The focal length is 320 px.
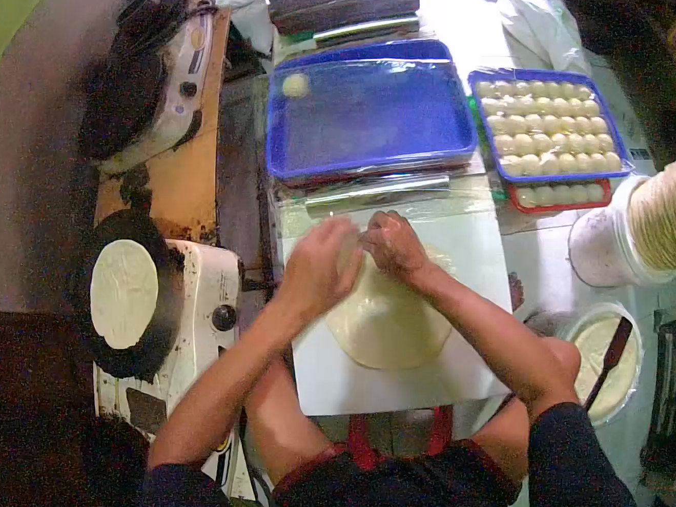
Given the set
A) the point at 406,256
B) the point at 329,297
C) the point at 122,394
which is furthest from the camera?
the point at 122,394

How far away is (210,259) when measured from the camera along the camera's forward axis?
0.547 m

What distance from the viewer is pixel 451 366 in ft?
1.594

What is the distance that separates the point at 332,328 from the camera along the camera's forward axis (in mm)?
539

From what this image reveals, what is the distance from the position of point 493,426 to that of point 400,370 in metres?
0.219

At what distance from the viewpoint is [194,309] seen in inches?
20.40

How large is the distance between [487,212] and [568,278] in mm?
636

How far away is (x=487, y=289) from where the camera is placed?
0.493 m

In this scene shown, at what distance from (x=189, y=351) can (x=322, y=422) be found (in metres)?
0.272

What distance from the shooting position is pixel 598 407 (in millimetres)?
458

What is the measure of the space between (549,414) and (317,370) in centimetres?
38.5

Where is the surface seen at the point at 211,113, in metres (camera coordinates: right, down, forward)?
(-0.314, -0.352, 0.689)

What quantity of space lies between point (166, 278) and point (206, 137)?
0.362 metres

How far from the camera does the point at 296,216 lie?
56.3 centimetres

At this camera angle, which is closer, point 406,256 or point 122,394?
point 406,256

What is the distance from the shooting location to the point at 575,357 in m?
0.419

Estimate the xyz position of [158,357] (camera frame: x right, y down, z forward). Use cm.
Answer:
(-34.7, 19.7, 51.2)

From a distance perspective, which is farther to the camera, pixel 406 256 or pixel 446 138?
pixel 446 138

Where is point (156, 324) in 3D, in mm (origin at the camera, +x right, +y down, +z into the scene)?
(-347, 132, 518)

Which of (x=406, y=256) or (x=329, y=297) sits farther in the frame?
(x=406, y=256)

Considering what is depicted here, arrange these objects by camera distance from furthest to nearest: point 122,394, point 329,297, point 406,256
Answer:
point 122,394 → point 406,256 → point 329,297

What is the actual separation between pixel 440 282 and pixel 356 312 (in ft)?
0.545

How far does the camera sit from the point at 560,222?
35.51 inches
